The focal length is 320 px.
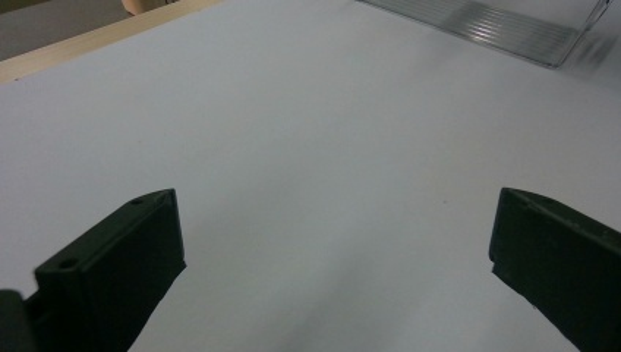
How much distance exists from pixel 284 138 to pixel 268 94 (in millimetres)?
58

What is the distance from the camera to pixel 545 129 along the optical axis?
25.3 cm

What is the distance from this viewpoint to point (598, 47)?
33.2 centimetres

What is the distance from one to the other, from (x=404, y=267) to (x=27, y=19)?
243.6 centimetres

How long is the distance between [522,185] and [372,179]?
0.336 feet

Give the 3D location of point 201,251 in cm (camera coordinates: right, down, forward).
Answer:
(-6.3, 4.3, 18.3)

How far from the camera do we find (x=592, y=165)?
22.9 cm

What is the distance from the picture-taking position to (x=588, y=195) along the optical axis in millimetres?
211

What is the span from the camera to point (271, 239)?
189 millimetres

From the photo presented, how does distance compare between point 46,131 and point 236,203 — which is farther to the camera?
point 46,131

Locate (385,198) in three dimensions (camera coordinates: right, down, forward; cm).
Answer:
(4.9, 1.5, 20.8)

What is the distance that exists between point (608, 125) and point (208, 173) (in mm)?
316

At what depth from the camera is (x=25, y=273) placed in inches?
6.83

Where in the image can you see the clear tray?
(506,28)

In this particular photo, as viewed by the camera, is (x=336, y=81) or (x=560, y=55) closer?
(x=336, y=81)

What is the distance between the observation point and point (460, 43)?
0.339 m

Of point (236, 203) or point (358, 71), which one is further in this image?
point (358, 71)

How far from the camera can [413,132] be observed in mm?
249
